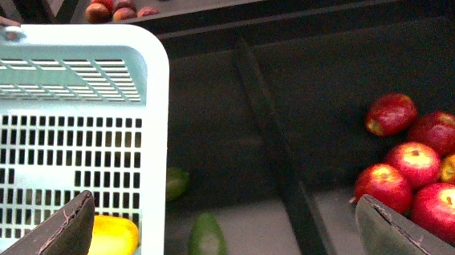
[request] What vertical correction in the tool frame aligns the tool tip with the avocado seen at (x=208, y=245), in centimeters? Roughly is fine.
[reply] down by 31 cm
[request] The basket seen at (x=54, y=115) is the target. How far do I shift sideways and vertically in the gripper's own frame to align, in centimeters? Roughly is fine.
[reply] left by 21 cm, down by 13 cm
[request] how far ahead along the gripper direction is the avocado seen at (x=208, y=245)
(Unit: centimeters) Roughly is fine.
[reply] ~25 cm
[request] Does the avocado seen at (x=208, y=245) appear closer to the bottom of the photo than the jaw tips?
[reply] yes
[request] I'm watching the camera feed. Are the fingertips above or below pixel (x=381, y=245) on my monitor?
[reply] above
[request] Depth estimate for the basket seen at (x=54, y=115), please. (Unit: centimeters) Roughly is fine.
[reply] ~45 cm
